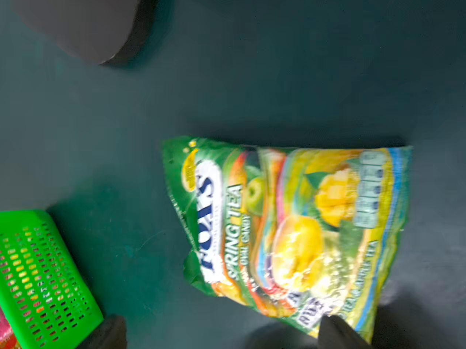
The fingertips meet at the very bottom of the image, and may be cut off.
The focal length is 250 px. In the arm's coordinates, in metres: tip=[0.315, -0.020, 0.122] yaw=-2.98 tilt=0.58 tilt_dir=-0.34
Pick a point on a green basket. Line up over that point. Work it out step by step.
Green basket: at (42, 292)
Going straight down, the gripper lands at: (280, 252)
Offset right in the image ≈ -0.277 m
Offset up in the image ≈ -0.102 m
Image right, in the arm's axes = (cos(yaw), sin(yaw)) = (cos(-2.98), sin(-2.98)) = (-0.987, -0.161)
Image up, in the arm's axes = (-sin(yaw), cos(yaw)) = (0.161, -0.987)
Move = offset right × image right + offset up × image up = -0.277 × (-0.987, -0.161) + (-0.102) × (0.161, -0.987) = (0.257, 0.145) m
Target = tip + move = (0.315, -0.020) + (0.257, 0.145) = (0.572, 0.125) m
Distance to move = √(0.257² + 0.145²) = 0.295 m
Lined up to begin with (within 0.02 m)? 0.295 ≥ 0.02, so no
